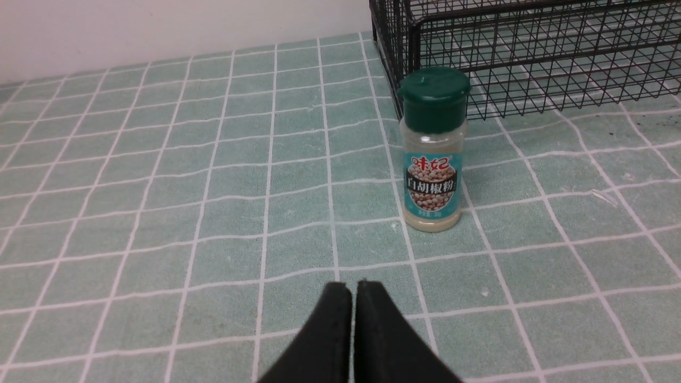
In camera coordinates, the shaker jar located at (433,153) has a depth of 10.5 inches.
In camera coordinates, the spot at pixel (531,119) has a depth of 15.4 inches.
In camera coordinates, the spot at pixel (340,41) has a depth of 20.9 inches.
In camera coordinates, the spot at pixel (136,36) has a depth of 20.5 inches.
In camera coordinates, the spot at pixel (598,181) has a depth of 13.0 inches.
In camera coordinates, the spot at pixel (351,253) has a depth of 11.9 inches.
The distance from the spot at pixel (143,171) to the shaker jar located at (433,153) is 9.6 inches.
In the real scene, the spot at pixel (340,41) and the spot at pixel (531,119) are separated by 9.3 inches, point to point.
